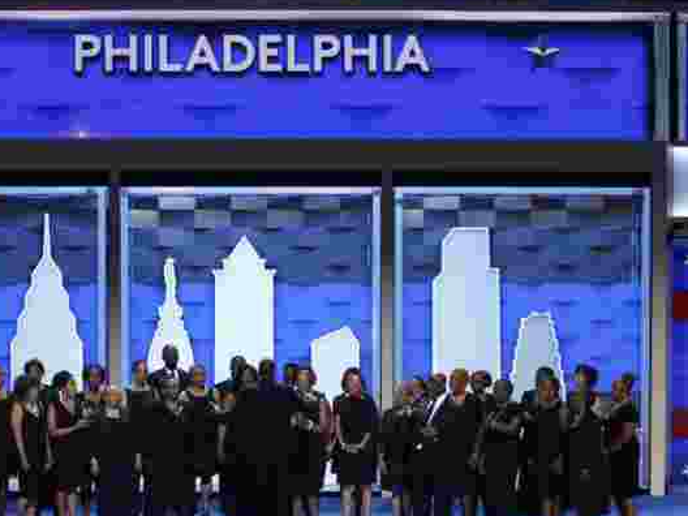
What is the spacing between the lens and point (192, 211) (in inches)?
766

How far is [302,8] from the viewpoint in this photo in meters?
19.5

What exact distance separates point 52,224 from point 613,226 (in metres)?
6.04

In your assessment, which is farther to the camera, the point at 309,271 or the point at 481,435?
the point at 309,271

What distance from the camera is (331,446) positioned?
55.1ft

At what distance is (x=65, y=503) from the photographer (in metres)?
16.0

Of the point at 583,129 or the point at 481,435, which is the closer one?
the point at 481,435

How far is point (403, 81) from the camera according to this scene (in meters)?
19.6

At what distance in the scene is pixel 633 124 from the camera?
1977 cm

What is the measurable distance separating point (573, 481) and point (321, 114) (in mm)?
5692

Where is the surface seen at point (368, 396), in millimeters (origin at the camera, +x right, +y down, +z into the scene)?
(220, 1275, 16774)

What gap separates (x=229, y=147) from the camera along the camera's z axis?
62.9ft

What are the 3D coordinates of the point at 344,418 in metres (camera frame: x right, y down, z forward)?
(0.01, 1.47, 16.65)

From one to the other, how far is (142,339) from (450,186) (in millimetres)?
3676

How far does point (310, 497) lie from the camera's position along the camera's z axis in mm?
16521

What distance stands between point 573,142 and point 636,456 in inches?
185

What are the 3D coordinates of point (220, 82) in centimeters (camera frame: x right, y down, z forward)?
(-132, -188, 1946)

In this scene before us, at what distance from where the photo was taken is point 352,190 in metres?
19.6

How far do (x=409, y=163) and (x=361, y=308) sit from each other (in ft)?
5.36

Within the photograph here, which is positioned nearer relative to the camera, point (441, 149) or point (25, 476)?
point (25, 476)

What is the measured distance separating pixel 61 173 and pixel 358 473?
4963 mm
